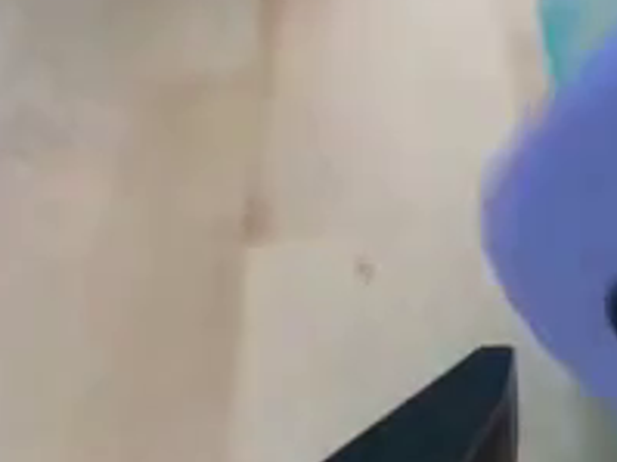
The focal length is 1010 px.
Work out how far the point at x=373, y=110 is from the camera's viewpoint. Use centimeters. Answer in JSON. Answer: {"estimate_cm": 37.1}
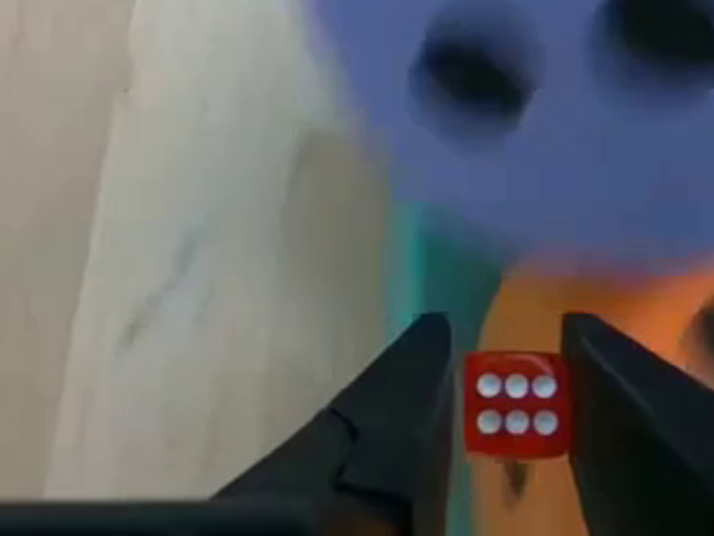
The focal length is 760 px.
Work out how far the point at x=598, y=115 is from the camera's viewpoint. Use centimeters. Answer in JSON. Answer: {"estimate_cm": 9.7}
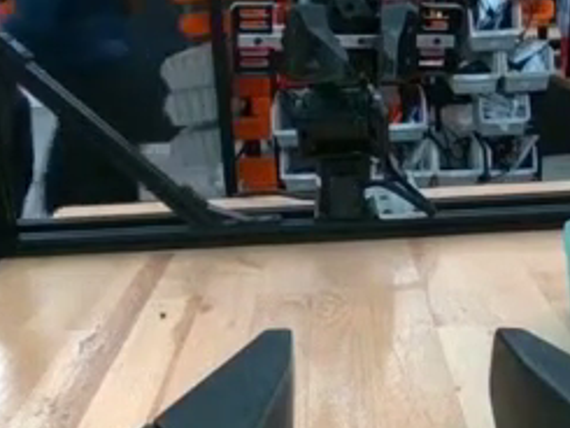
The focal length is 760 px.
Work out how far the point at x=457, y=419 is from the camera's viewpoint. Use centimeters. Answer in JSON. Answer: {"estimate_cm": 44.1}
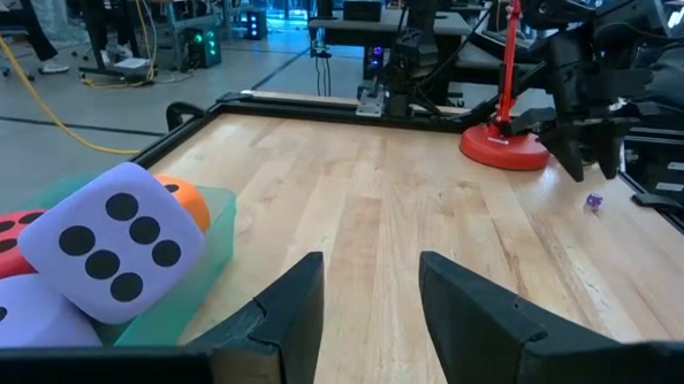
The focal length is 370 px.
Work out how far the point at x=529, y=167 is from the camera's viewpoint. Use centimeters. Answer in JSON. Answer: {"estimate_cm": 60.2}
